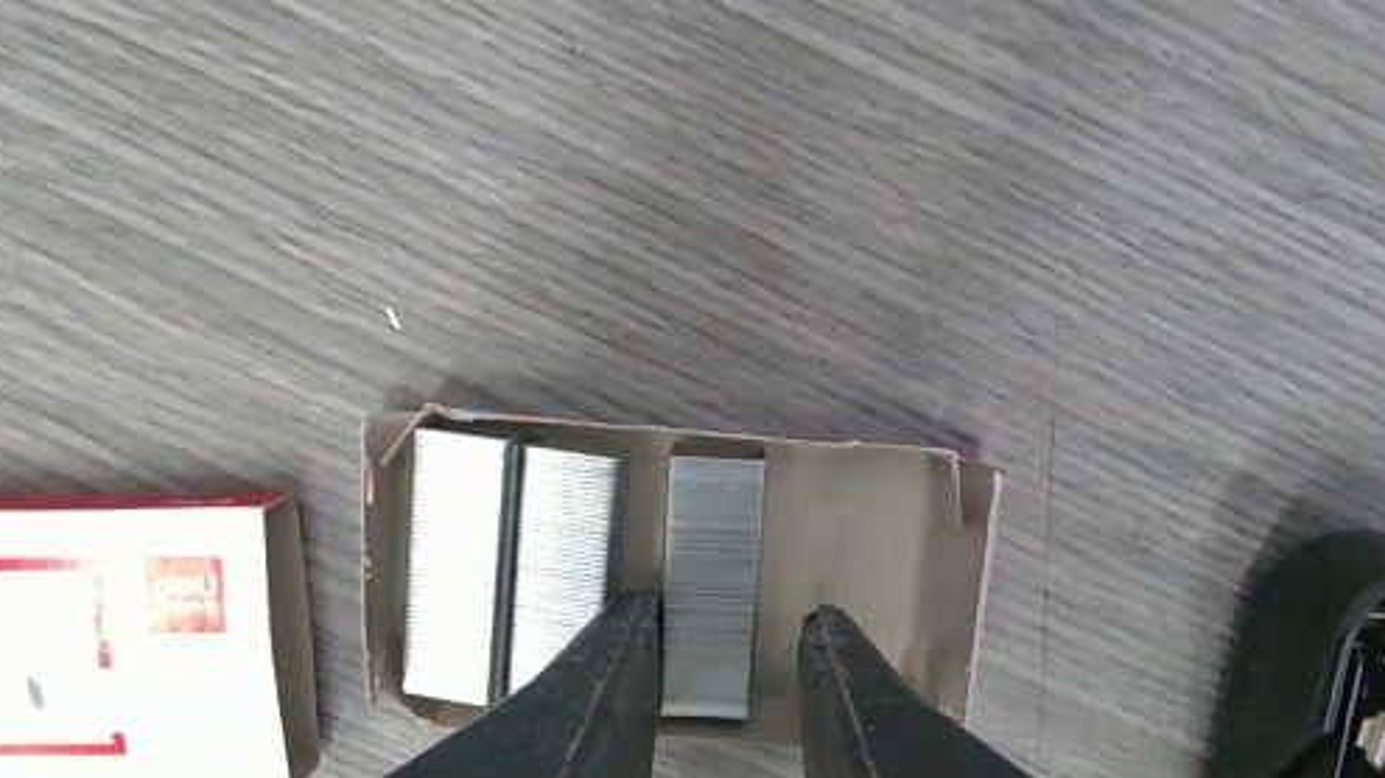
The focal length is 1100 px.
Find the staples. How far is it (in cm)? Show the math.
Pixel: (714, 575)
Opposite edges: (701, 716), (719, 456)
Size in pixels = sqrt((719 - 701)^2 + (716 - 456)^2) = 261 px
Real size ≈ 3.5 cm
Distance = focal length * real size / size in pixels = 1100 * 3.5 / 261 = 14.8 cm
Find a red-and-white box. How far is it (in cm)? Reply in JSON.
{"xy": [71, 633], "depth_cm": 13.8}
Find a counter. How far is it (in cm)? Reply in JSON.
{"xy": [966, 99], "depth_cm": 13.5}
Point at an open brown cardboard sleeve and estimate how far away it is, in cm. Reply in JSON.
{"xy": [882, 555], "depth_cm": 14.6}
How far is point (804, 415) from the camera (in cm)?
14.4
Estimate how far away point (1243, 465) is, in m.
0.15
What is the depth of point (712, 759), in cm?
15.7
